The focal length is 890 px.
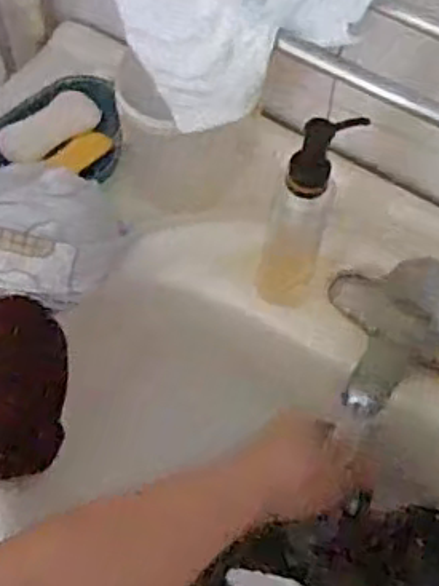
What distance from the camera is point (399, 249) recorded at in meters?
0.676

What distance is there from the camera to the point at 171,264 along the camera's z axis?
0.658 m

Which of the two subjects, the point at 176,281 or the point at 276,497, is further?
the point at 176,281

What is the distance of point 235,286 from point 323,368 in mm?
87

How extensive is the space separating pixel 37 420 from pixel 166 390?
0.311ft

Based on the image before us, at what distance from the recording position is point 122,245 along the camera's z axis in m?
0.648

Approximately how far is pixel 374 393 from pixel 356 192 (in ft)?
0.523

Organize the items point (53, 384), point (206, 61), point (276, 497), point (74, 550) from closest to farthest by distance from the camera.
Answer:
point (74, 550) < point (206, 61) < point (276, 497) < point (53, 384)

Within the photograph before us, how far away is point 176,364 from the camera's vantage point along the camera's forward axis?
25.79 inches

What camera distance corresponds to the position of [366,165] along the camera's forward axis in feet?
2.166

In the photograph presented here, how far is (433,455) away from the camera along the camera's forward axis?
69.4 cm

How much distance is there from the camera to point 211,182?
68.8 centimetres

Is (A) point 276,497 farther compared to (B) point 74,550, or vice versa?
(A) point 276,497

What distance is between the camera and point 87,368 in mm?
638

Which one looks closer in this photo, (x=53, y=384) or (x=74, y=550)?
(x=74, y=550)

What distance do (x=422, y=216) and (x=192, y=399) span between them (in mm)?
218

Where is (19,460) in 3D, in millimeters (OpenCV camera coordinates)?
(-138, 115, 618)

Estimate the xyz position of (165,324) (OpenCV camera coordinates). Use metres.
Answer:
(-0.040, 0.023, 0.655)

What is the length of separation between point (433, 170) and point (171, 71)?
23.0cm

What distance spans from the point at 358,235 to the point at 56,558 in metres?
0.347

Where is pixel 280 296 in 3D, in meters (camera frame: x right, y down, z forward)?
(0.044, 0.002, 0.656)

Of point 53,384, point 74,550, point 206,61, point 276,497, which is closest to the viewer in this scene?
point 74,550

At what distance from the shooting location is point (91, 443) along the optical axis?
0.637m
